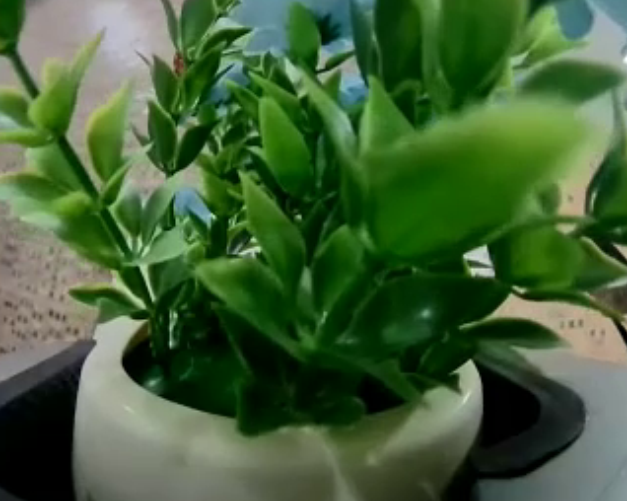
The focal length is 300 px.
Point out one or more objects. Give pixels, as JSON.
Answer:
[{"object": "pot", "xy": [278, 494]}]

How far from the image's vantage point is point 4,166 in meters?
1.805

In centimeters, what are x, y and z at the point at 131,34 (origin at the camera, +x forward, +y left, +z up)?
(199.3, 167.1, 199.0)

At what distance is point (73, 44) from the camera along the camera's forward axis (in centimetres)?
203.0

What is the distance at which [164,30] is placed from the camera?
1.971 m

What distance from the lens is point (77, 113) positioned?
1.851 metres

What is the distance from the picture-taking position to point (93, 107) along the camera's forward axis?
1850mm

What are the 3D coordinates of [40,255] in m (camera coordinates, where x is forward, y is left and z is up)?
(1.646, 1.949, -0.117)

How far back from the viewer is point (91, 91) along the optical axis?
188.5cm

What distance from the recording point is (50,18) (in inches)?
85.91

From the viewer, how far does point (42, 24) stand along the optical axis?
2172mm
